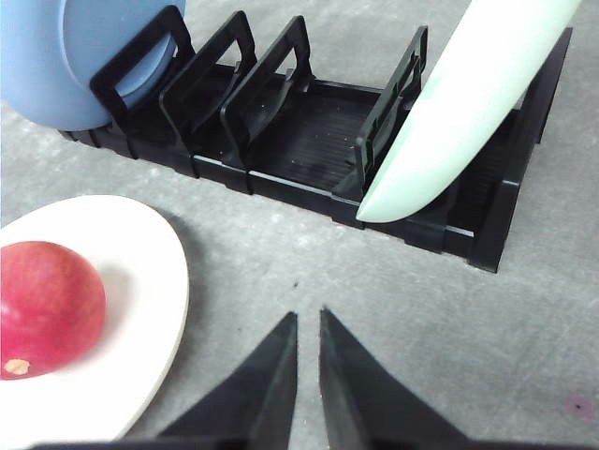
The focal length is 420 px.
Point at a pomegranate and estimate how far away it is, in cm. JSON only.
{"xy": [52, 304], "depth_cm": 22.9}
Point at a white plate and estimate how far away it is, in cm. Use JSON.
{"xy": [90, 400], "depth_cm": 25.8}
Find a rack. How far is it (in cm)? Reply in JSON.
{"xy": [294, 138], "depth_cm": 33.9}
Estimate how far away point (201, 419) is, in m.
0.072
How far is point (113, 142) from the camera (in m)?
0.373
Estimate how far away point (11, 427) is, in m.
0.258
